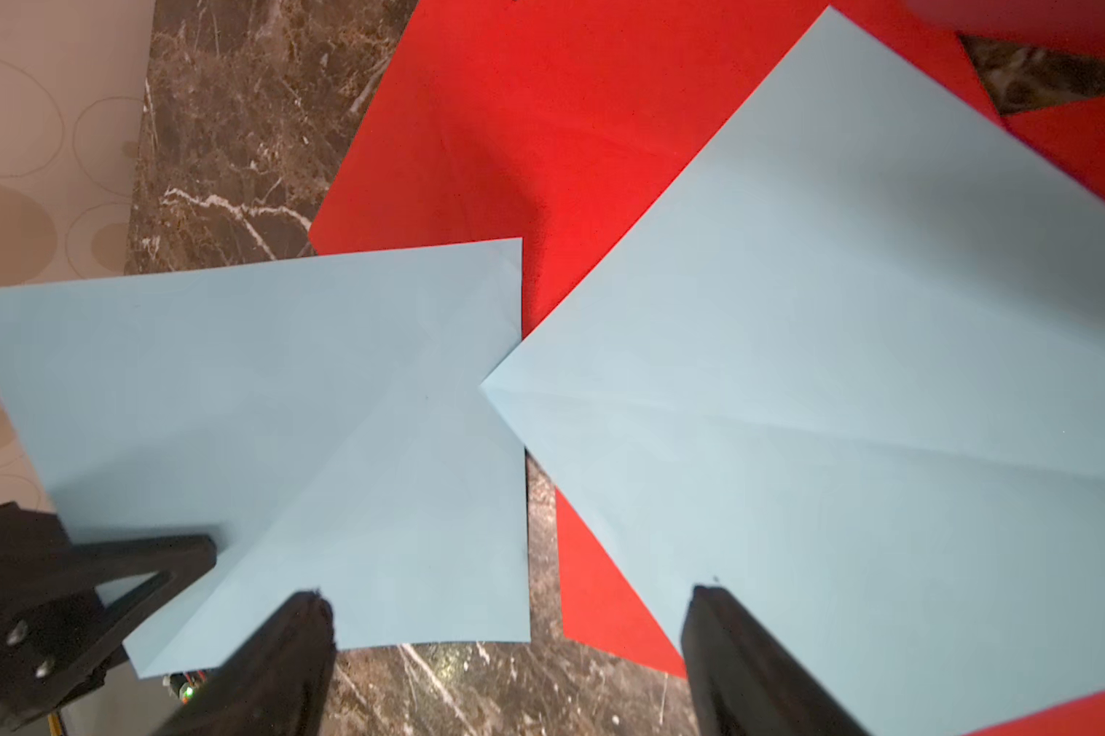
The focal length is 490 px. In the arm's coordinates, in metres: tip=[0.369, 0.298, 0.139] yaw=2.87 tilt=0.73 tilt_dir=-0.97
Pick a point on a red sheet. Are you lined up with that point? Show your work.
Red sheet: pixel (474, 161)
Where the gripper would land if it went straight down: (686, 464)
Offset right in the image ≈ -0.108 m
Offset up in the image ≈ 0.132 m
Image right, in the arm's axes = (cos(yaw), sin(yaw)) = (cos(2.87), sin(2.87)) = (-0.963, 0.268)
Image up, in the arm's axes = (-sin(yaw), cos(yaw)) = (-0.268, -0.963)
Move = offset right × image right + offset up × image up = -0.108 × (-0.963, 0.268) + 0.132 × (-0.268, -0.963) = (0.069, -0.156) m
New position = tip + move = (0.369, 0.298) + (0.069, -0.156) = (0.438, 0.142) m
Length of the move = √(0.069² + (-0.156)²) = 0.171 m
Lined up (within 0.02 m)? 0.171 ≥ 0.02, so no
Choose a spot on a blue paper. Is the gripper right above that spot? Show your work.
Blue paper: pixel (260, 406)
Where the gripper would land if it went straight down: (686, 464)
Offset right in the image ≈ -0.135 m
Offset up in the image ≈ 0.022 m
Image right, in the arm's axes = (cos(yaw), sin(yaw)) = (cos(2.87), sin(2.87)) = (-0.963, 0.268)
Image up, in the arm's axes = (-sin(yaw), cos(yaw)) = (-0.268, -0.963)
Move = offset right × image right + offset up × image up = -0.135 × (-0.963, 0.268) + 0.022 × (-0.268, -0.963) = (0.124, -0.057) m
New position = tip + move = (0.369, 0.298) + (0.124, -0.057) = (0.493, 0.241) m
Length of the move = √(0.124² + (-0.057)²) = 0.136 m
Lined up (within 0.02 m)? 0.136 ≥ 0.02, so no
